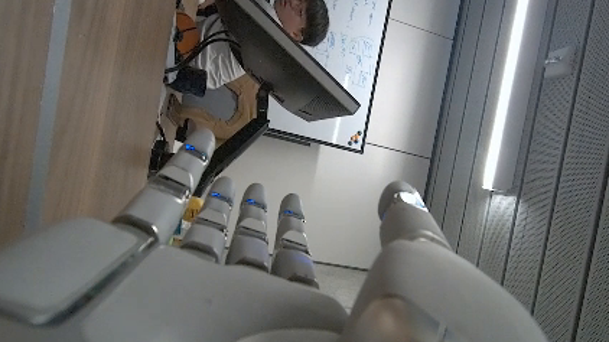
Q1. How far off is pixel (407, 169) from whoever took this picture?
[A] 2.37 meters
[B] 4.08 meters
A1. [A] 2.37 meters

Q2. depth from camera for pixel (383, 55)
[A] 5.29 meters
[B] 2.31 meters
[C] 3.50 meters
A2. [B] 2.31 meters

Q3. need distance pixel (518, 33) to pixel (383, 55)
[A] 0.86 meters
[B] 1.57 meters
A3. [A] 0.86 meters

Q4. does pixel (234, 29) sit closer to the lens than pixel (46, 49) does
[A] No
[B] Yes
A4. [A] No

